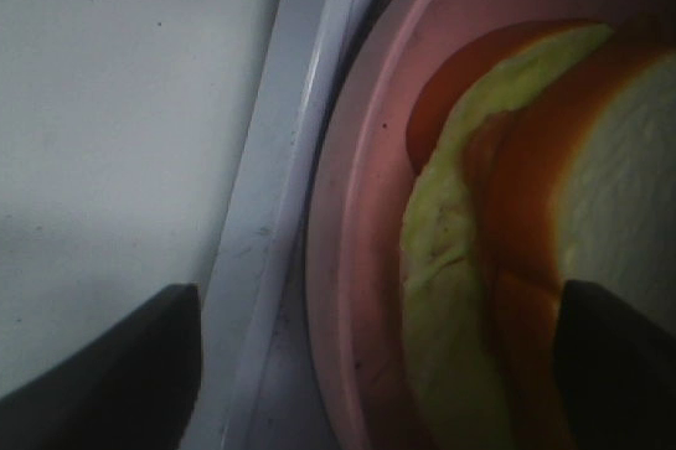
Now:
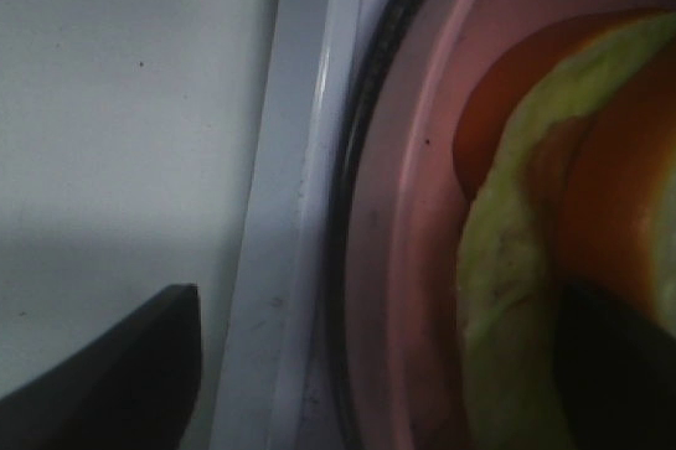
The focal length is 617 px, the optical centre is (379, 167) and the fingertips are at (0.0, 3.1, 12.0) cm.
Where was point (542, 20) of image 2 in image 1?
[491, 25]
